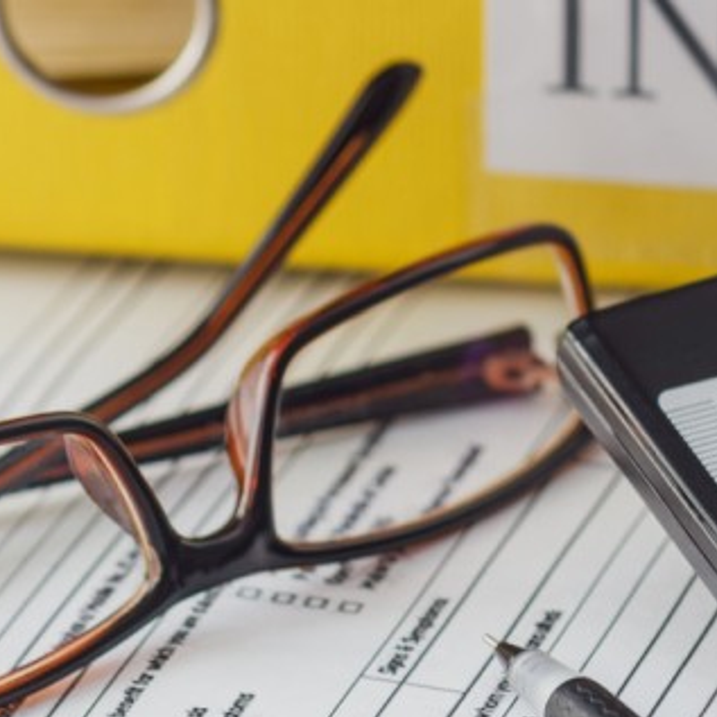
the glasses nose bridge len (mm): 17
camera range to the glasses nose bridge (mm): 582
